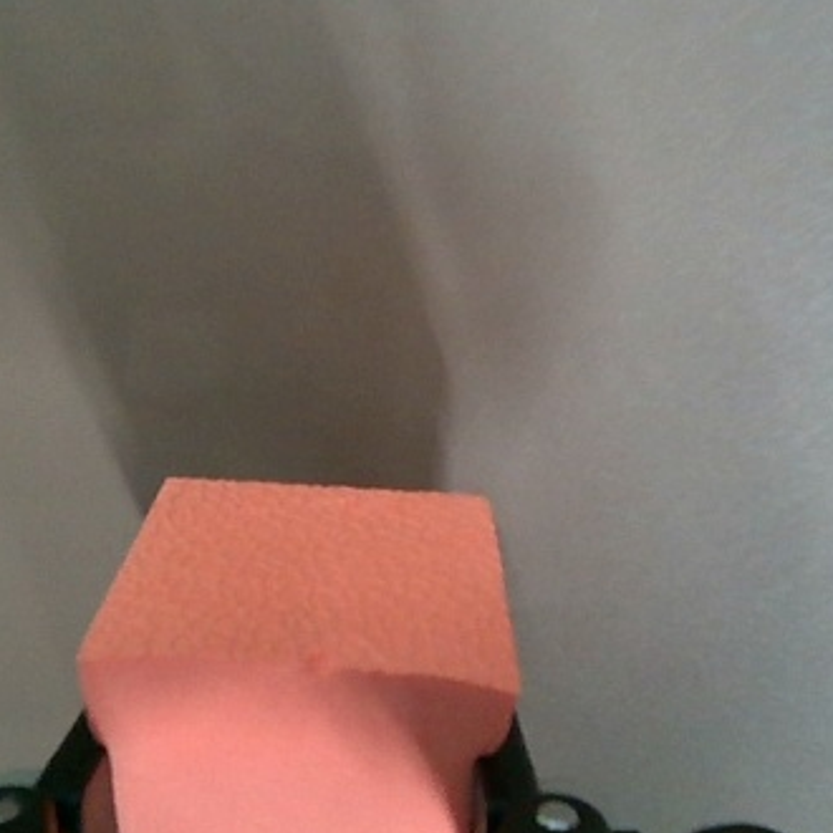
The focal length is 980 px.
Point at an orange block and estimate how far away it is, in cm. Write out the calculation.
Pixel: (299, 675)
Edge pixels: (97, 732), (506, 732)
Span in the image = 506 - 97 = 409 px
Actual span ≈ 5.5 cm
Distance = focal length · actual span / span in the image = 980 · 5.5 / 409 = 13.2 cm
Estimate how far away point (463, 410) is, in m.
0.20
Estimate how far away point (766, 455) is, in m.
0.19
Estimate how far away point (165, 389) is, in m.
0.21
